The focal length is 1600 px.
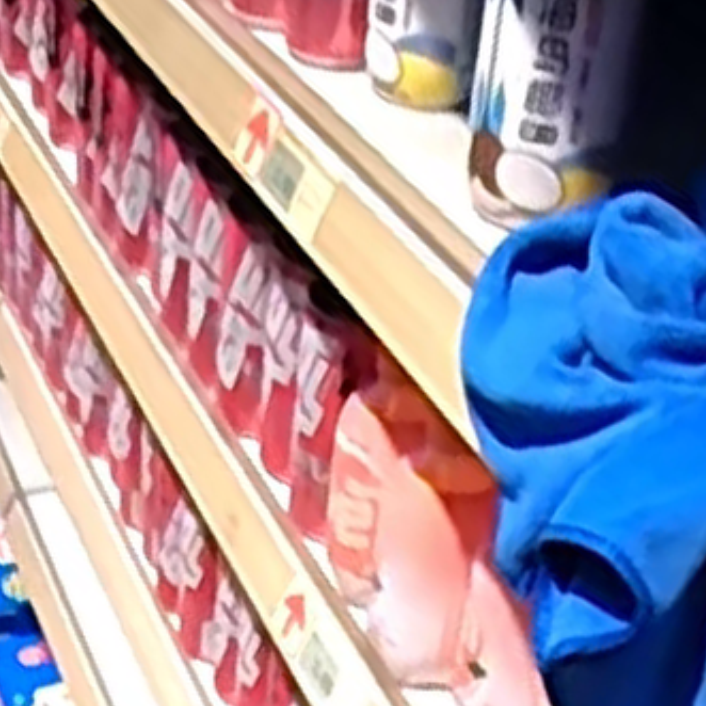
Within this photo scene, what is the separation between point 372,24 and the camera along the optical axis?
79.6cm

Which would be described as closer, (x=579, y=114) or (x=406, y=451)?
(x=579, y=114)

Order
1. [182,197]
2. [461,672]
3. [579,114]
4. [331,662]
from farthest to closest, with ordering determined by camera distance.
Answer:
[182,197]
[331,662]
[461,672]
[579,114]

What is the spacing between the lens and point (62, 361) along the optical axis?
141.8 cm

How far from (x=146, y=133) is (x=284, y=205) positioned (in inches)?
13.74

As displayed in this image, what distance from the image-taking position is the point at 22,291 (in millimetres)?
1521

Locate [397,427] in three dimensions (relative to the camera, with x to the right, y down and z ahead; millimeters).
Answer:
(22, 37, 790)

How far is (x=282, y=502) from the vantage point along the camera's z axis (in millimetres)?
923

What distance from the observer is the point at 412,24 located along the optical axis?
2.572 feet

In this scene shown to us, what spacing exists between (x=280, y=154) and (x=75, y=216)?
19.61 inches

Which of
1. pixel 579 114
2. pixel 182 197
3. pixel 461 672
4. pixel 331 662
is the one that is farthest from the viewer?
pixel 182 197

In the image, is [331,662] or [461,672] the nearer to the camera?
[461,672]

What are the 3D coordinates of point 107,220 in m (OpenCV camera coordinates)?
(-0.181, -0.098, 1.189)

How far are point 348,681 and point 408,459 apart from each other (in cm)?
13.4

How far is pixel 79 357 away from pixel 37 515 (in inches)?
15.69

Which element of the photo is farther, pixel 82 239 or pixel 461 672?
pixel 82 239

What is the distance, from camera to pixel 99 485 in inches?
54.41

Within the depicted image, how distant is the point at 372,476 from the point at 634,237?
28.6 centimetres

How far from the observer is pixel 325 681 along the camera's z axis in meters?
0.839

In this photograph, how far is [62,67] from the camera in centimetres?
129.9

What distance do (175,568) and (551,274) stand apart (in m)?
0.627

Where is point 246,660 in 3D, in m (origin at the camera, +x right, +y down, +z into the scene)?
(-0.069, 0.202, 1.041)

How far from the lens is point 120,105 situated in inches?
44.53
